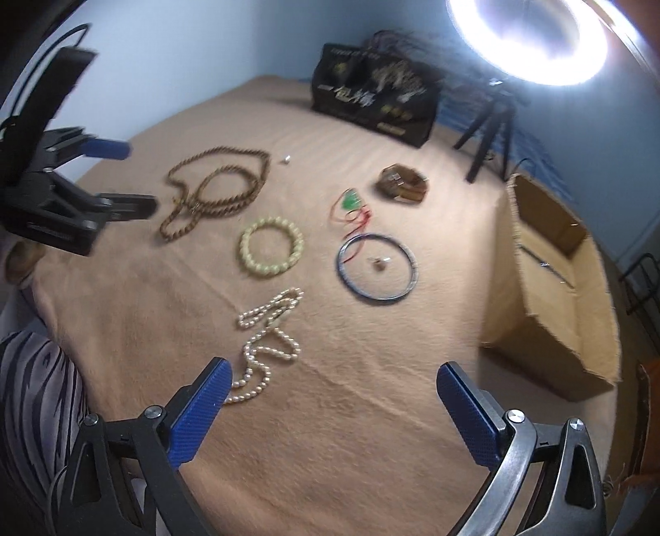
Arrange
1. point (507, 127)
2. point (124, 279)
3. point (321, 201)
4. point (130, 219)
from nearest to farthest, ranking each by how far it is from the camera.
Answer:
point (130, 219)
point (124, 279)
point (321, 201)
point (507, 127)

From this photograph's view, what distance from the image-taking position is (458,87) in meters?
0.74

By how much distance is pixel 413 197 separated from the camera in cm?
27.0

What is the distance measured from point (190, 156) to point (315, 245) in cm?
25.1

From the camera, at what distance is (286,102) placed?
43.3 centimetres

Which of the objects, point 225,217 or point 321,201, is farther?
point 321,201

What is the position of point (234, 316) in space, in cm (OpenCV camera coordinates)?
(-7.2, 2.2, 17.8)

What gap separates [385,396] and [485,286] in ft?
0.50

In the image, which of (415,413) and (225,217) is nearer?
(415,413)

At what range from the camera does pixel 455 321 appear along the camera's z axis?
0.20m

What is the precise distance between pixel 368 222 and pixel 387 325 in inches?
4.31

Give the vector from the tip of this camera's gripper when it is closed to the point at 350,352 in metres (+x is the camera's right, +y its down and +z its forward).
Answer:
(0.011, 0.010, 0.044)

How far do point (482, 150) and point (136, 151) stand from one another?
58.9 cm

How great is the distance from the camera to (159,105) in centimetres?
34.6

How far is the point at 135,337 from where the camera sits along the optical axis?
156mm

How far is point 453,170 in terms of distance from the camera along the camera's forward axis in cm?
34.9

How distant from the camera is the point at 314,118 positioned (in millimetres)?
385

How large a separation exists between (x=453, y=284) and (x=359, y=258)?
91 millimetres

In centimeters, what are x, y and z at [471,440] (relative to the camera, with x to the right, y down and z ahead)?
(5.0, 5.5, 6.8)

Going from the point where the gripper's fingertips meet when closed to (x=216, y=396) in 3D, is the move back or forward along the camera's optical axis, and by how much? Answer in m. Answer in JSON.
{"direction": "back", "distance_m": 0.040}

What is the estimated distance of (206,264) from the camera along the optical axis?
0.653 feet

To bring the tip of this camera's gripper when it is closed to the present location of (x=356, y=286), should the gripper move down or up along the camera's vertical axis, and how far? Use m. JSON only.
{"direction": "up", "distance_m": 0.036}

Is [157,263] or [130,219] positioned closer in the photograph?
[130,219]

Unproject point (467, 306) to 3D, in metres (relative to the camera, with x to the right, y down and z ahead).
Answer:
(0.122, 0.018, 0.205)

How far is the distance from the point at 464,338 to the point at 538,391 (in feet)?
0.34

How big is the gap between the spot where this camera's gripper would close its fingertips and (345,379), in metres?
0.04

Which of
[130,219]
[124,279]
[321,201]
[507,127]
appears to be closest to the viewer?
[130,219]
